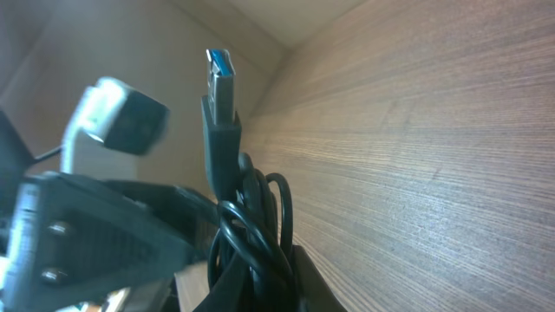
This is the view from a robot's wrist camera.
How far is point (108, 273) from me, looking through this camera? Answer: 125 millimetres
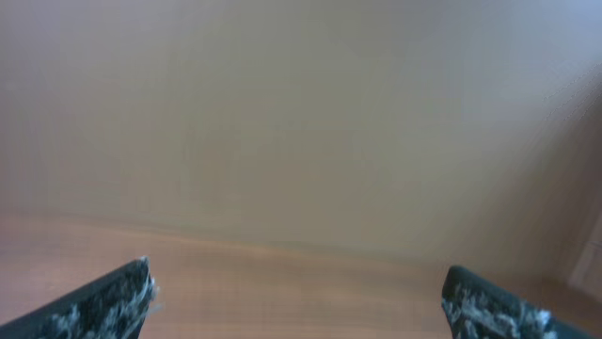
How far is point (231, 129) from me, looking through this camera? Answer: 596 millimetres
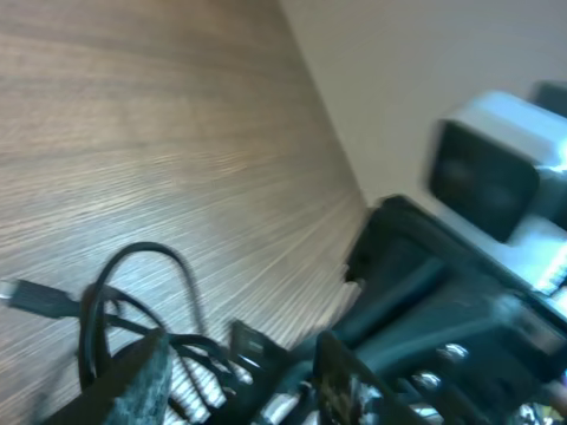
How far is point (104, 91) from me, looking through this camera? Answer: 327 millimetres
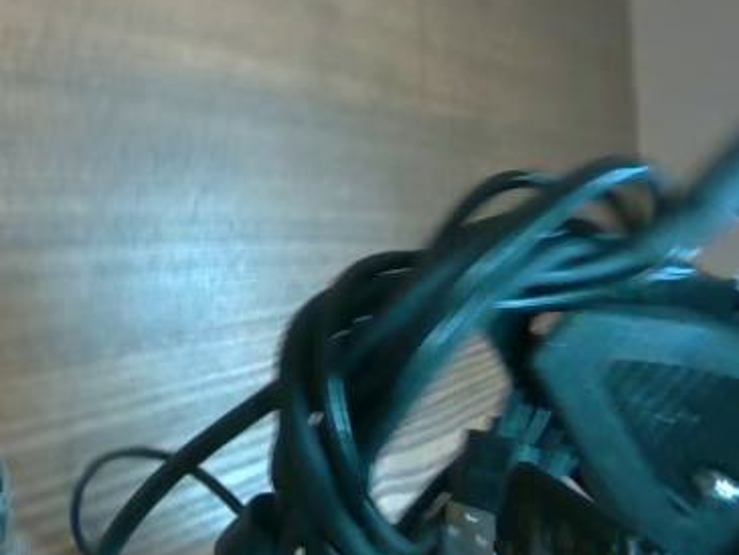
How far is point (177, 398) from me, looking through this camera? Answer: 291 millimetres
